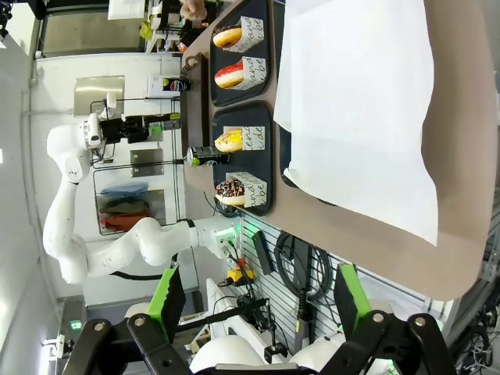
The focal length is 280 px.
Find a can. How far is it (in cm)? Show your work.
Position in the image: (207, 155)
Edge pixels: (186, 156), (229, 155)
Apparent span = sqrt((229 - 186)**2 + (156 - 155)**2) = 43 px
True span ~ 12.0 cm
Depth = focal length * true span / apparent span = 280 * 12.0 / 43 = 78.1 cm
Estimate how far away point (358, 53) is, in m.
0.334
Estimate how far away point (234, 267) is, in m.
1.144
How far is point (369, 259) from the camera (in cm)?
39.3
